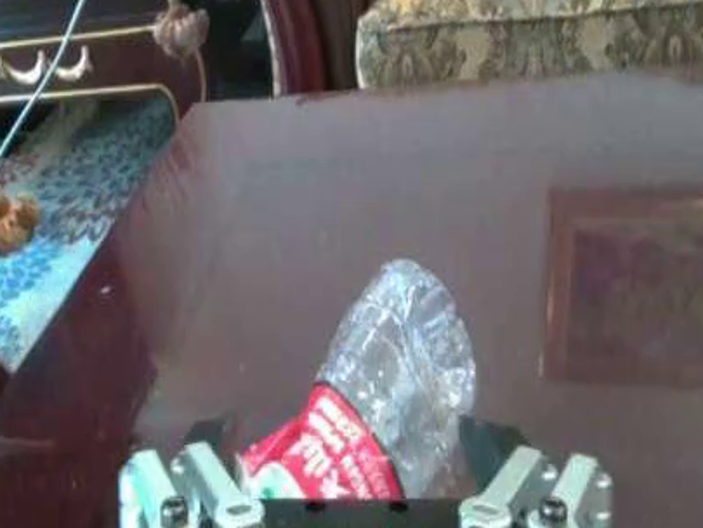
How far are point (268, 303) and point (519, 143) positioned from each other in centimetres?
20.3

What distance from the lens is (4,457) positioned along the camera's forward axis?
25.8cm

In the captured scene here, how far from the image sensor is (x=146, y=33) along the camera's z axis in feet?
3.485

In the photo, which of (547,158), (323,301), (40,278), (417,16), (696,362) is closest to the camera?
(696,362)

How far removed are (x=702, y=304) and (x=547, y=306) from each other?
70 millimetres

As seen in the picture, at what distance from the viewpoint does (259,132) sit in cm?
46.8

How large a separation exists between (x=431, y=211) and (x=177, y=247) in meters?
0.164

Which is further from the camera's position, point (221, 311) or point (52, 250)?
point (52, 250)

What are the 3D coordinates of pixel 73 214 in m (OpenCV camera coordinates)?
(-0.743, -0.100, 1.457)

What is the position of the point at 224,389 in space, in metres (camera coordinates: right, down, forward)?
(-0.062, 0.046, 0.274)

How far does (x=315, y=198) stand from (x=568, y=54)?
1.864 feet

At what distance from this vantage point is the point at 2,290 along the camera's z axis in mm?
1286

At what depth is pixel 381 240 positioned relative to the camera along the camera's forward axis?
0.342 meters

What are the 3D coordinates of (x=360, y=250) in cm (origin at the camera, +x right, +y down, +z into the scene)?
(0.4, -0.6, 33.7)

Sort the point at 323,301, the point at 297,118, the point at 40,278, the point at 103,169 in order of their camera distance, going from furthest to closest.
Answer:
the point at 103,169, the point at 40,278, the point at 297,118, the point at 323,301

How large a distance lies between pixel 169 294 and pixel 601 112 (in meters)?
0.319

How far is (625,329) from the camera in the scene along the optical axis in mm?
275

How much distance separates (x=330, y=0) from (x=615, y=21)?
412 mm

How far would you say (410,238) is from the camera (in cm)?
34.2

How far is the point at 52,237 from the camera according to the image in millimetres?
1400

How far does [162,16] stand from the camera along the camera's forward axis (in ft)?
3.243

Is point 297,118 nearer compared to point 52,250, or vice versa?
point 297,118

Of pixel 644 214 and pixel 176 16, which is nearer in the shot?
pixel 644 214
